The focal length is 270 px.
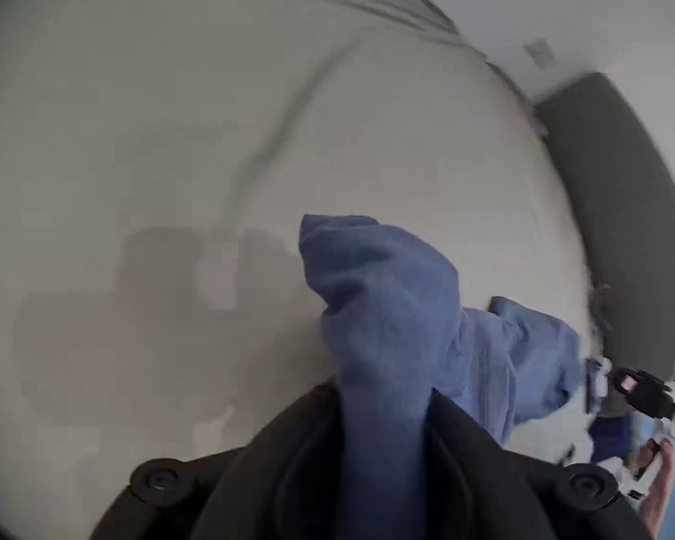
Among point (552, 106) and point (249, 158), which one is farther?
point (552, 106)

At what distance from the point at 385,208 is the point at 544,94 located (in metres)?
1.511

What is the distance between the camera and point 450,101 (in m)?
0.414

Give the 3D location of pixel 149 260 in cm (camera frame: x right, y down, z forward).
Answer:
(-11.6, -0.4, 14.5)

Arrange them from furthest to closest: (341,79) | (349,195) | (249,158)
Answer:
(341,79) > (349,195) > (249,158)

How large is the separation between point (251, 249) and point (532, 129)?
1.240 m

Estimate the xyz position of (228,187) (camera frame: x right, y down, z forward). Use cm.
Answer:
(-7.6, -5.5, 17.4)

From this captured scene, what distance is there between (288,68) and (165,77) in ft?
0.403

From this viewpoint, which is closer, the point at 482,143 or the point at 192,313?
the point at 192,313

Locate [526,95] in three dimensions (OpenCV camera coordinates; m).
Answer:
(0.961, -0.922, 1.000)

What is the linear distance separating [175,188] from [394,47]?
1.436 ft

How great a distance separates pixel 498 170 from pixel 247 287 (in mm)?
496

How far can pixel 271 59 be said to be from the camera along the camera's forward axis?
0.710ft

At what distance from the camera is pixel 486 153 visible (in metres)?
0.431

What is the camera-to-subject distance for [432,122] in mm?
345

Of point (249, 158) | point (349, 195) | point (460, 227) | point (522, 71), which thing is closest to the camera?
point (249, 158)

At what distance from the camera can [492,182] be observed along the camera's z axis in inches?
15.81

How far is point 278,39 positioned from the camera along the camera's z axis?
0.747 ft

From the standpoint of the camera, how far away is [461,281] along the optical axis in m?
0.278

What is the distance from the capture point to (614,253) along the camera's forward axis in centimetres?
63.8

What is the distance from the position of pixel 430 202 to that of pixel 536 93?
4.667 feet

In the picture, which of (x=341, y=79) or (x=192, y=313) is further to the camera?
(x=341, y=79)

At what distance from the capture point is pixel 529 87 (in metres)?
0.952
